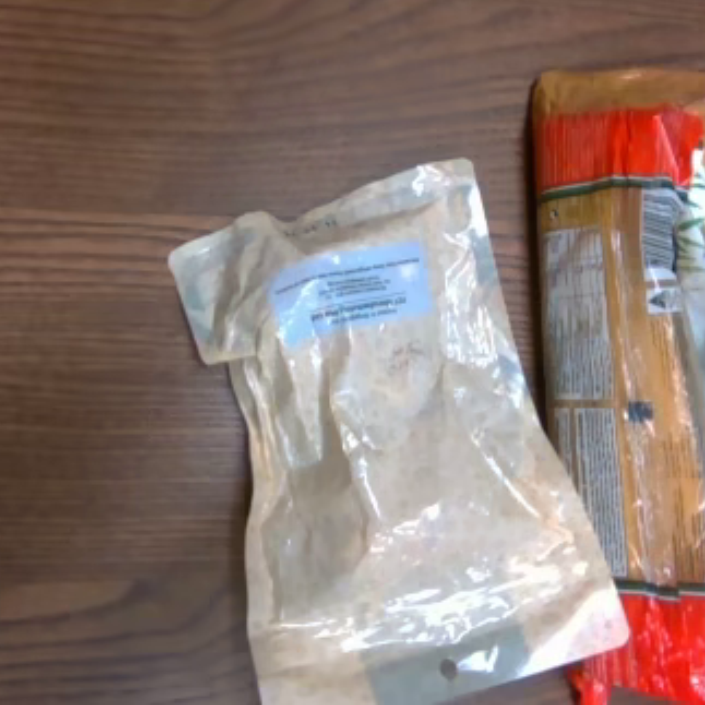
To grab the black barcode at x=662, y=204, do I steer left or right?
right
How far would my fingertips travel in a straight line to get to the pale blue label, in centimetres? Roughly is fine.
22
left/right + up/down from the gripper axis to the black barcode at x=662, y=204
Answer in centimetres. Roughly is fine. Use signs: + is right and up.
(14, -2)
